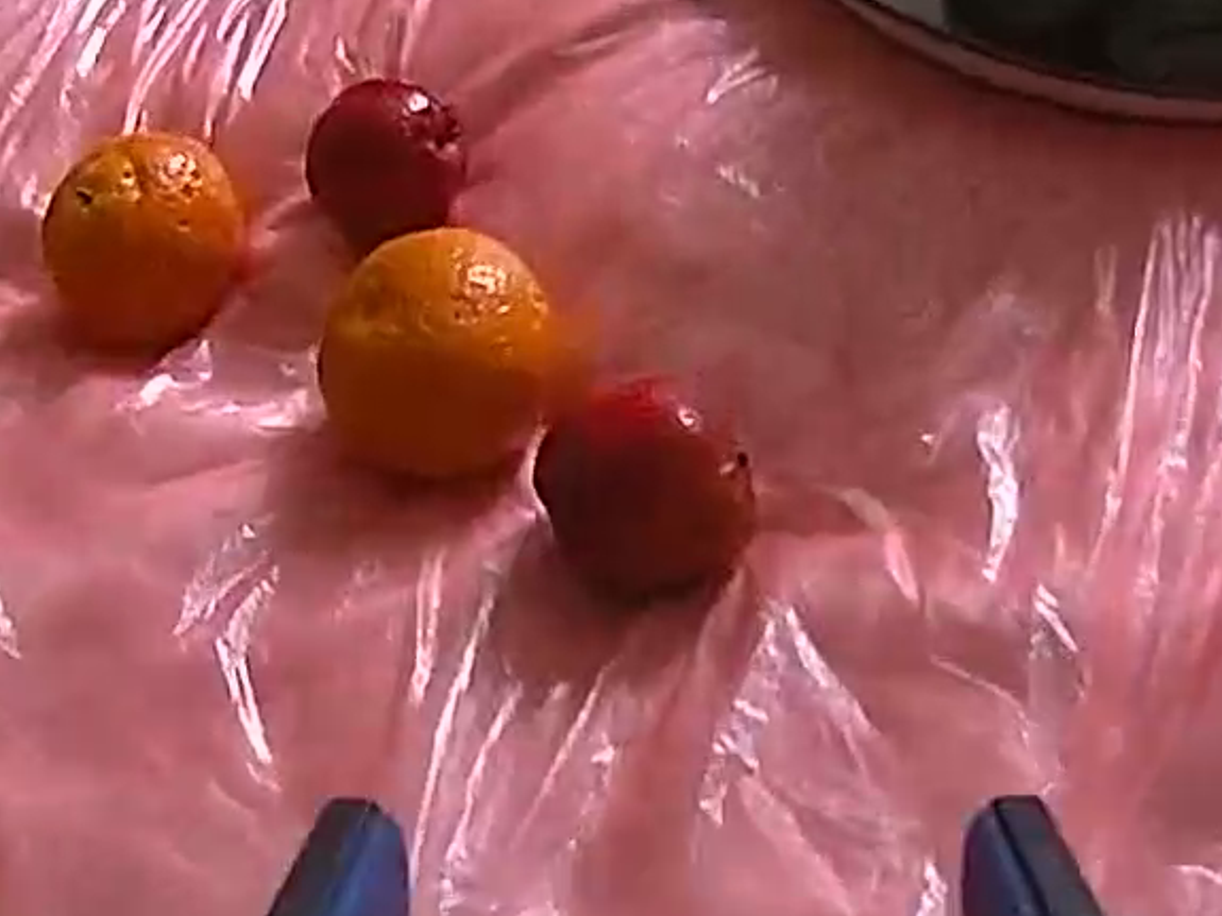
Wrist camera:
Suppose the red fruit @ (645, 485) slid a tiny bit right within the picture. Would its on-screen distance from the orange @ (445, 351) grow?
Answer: yes
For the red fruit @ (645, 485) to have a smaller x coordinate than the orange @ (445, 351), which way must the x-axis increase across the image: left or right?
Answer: left
